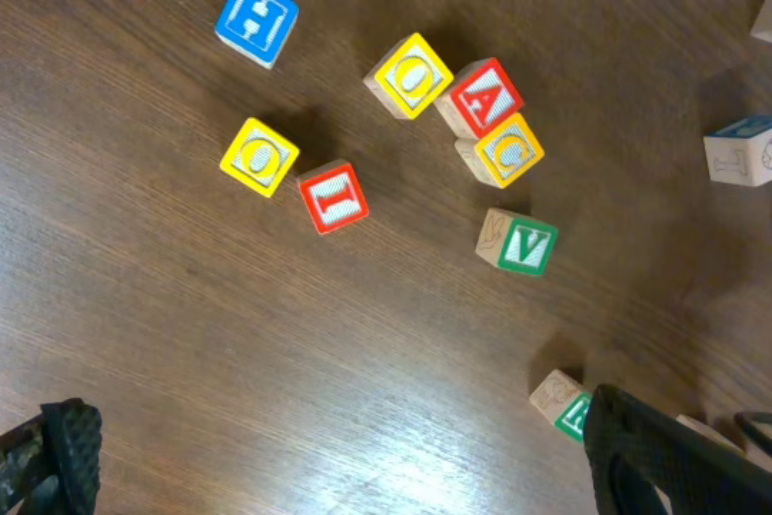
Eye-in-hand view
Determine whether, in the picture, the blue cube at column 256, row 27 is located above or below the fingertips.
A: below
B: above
B
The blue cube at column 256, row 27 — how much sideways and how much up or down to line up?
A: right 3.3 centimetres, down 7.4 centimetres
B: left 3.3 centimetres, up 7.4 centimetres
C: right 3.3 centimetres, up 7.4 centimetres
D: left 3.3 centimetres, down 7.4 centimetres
B
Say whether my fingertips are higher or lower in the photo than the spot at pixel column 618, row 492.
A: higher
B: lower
A
